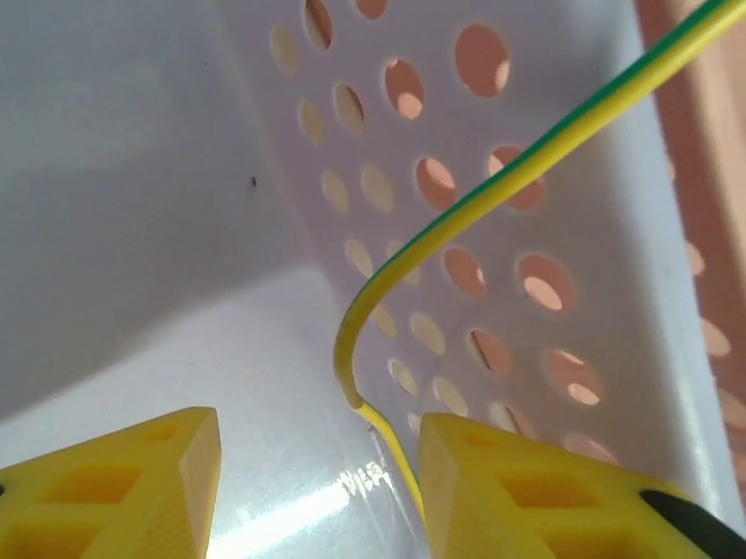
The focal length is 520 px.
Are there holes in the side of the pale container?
Yes, many round holes

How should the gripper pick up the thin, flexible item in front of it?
Pinch it gently between the fingers

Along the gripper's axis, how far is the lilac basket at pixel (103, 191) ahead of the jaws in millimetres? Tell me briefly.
Around 32mm to go.

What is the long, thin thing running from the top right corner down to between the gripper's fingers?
A green and yellow wire or cable

